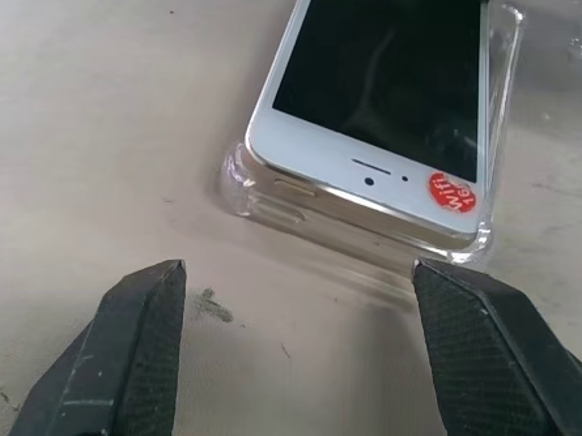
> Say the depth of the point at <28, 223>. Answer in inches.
Maybe 4.0 inches.
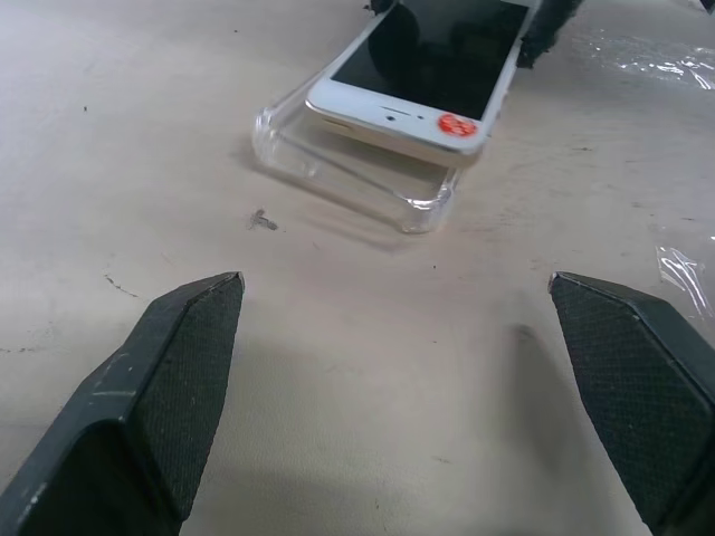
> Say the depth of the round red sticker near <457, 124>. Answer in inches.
Maybe 4.9 inches.
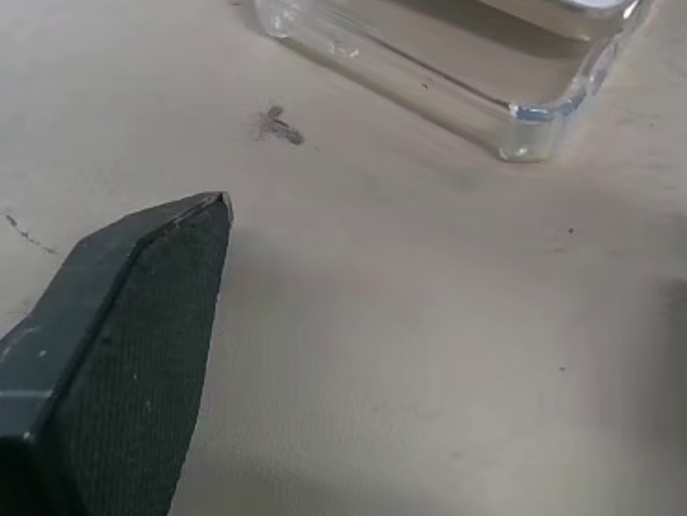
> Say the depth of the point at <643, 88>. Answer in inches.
Maybe 4.6 inches.
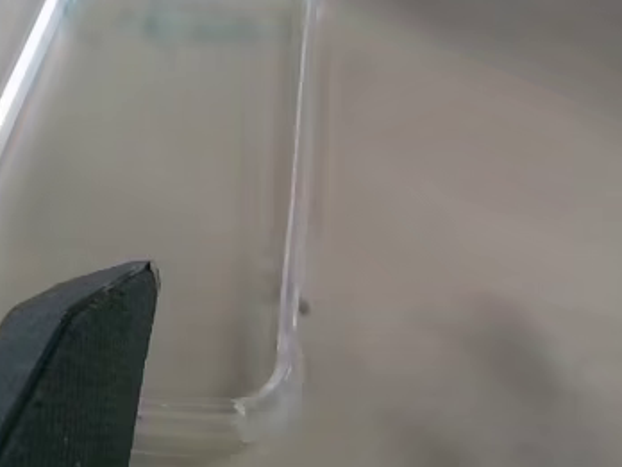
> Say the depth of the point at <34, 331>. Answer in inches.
Maybe 2.8 inches.
